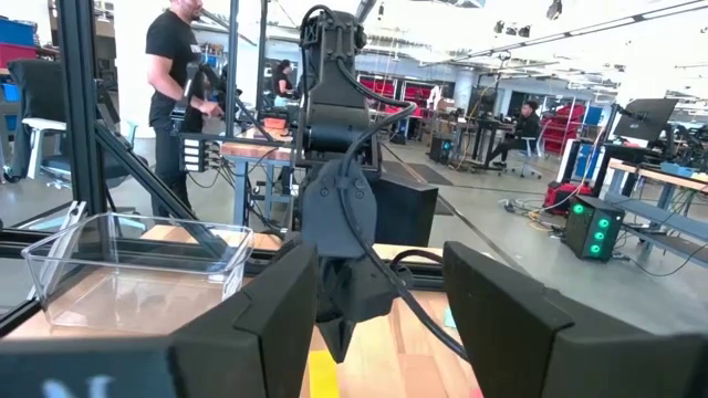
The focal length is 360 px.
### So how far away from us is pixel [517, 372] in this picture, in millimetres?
69 millimetres

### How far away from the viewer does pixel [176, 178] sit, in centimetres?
185.1 centimetres

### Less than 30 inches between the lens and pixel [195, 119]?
no

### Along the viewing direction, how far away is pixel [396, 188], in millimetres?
2523 millimetres

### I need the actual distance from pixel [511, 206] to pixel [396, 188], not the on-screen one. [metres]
2.194 metres

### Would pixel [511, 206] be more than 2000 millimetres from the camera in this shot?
yes

